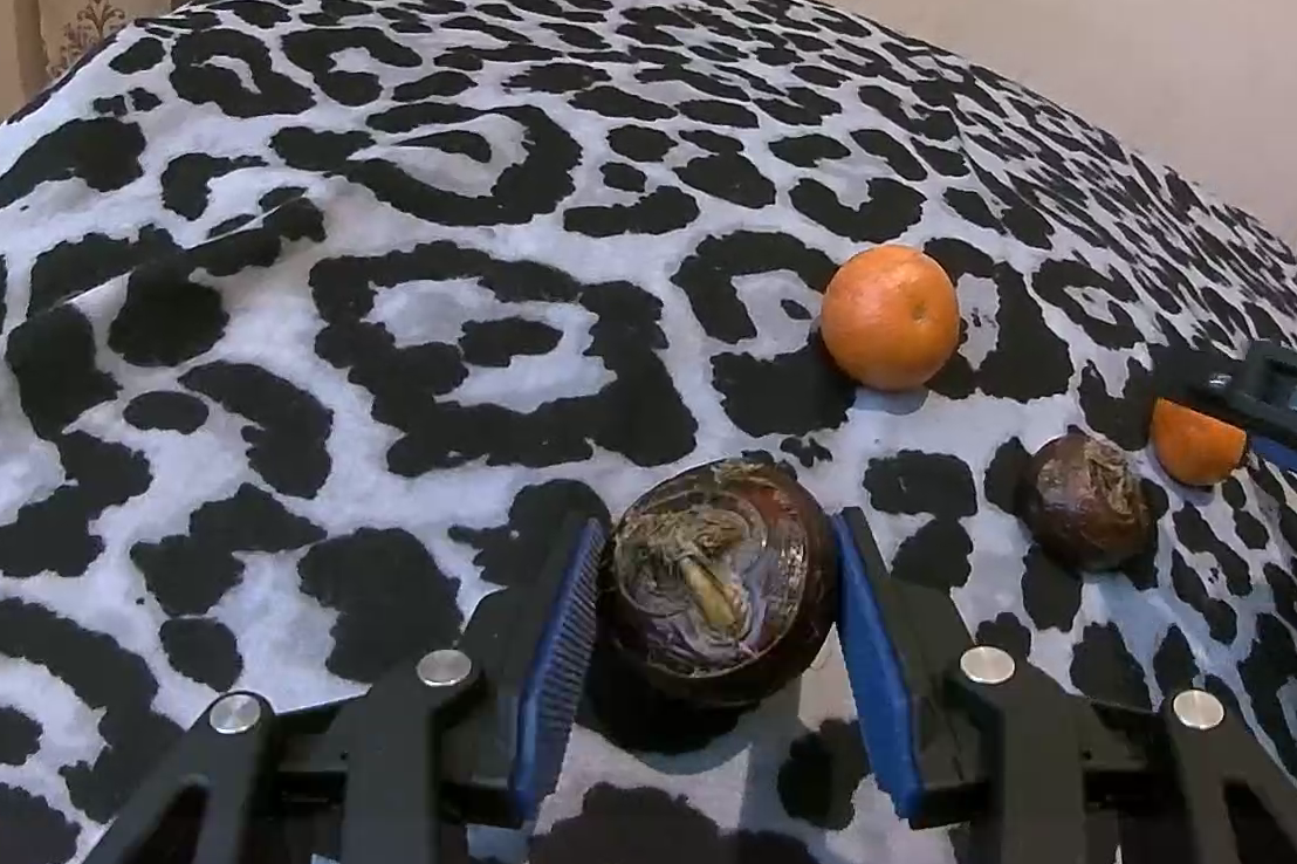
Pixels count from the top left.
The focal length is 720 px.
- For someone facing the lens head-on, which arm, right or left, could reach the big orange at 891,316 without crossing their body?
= left
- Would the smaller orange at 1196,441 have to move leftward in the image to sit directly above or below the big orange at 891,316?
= yes
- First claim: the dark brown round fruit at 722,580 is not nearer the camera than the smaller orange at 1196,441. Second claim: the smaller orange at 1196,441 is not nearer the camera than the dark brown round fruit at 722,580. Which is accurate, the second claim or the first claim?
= the second claim
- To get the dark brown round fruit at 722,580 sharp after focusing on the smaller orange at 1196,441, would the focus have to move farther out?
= no
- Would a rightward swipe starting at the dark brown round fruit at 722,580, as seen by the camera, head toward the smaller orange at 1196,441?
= yes
